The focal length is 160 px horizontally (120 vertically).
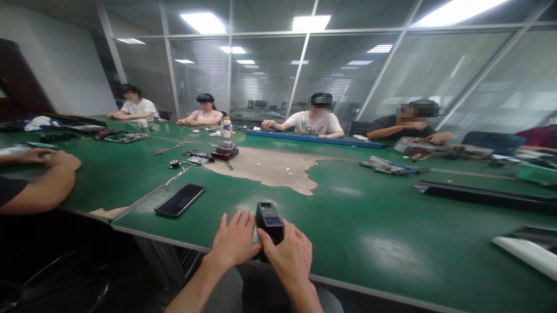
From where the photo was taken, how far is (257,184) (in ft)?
2.00

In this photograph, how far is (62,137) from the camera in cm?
82.8

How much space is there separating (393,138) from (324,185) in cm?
182.2

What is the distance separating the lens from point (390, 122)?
2.12 m

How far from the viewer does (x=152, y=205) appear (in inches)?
15.02

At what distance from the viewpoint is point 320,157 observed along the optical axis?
1.09 meters

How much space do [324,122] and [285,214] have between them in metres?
1.69

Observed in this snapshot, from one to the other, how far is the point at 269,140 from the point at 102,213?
127.8 cm

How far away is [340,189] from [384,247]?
289 millimetres

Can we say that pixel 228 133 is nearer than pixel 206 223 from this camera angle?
No

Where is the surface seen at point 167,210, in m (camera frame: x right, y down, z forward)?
(-0.304, 0.200, 0.366)

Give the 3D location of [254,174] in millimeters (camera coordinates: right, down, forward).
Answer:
(-109, 106, 694)

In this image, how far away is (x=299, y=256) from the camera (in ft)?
0.99

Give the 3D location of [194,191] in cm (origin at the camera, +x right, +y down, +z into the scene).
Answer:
(-28.2, 15.7, 47.2)

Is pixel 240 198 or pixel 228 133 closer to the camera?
pixel 240 198

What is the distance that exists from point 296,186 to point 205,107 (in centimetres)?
207.5

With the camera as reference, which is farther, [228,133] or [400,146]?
[400,146]

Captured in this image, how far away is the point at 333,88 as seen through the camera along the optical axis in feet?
24.52

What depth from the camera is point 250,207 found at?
1.490 ft

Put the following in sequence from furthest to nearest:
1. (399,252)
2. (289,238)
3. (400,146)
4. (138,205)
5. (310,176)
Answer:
(400,146) → (310,176) → (399,252) → (138,205) → (289,238)

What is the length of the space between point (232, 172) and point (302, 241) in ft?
1.43

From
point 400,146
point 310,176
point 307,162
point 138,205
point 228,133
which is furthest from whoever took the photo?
point 400,146

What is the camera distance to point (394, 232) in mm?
501
